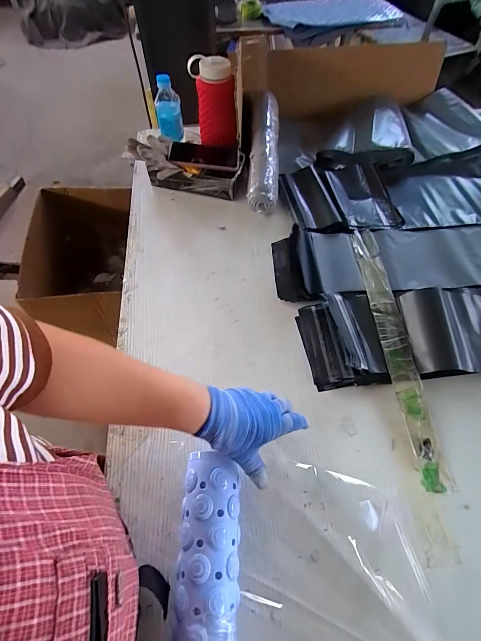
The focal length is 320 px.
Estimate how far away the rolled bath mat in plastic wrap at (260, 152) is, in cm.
77.1
